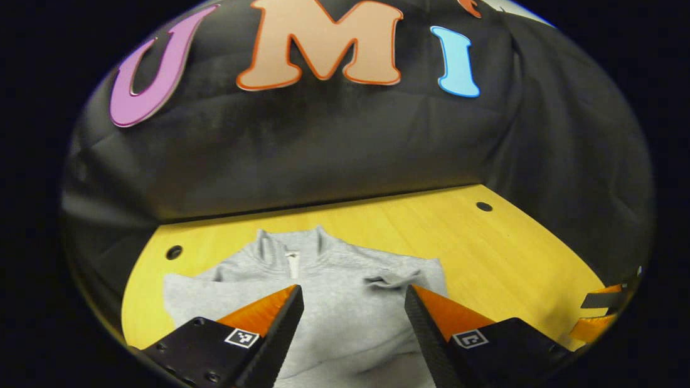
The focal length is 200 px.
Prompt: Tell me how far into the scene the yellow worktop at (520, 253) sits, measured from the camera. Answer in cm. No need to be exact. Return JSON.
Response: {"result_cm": 29}

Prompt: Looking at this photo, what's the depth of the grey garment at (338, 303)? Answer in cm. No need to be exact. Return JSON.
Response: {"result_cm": 23}

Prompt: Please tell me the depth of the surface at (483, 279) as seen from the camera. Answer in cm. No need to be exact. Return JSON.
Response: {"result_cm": 25}

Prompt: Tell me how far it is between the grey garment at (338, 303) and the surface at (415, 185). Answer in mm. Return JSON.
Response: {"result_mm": 394}

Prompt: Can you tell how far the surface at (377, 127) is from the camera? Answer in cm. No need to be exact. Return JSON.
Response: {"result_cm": 42}

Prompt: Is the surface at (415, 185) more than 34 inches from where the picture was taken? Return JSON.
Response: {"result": false}

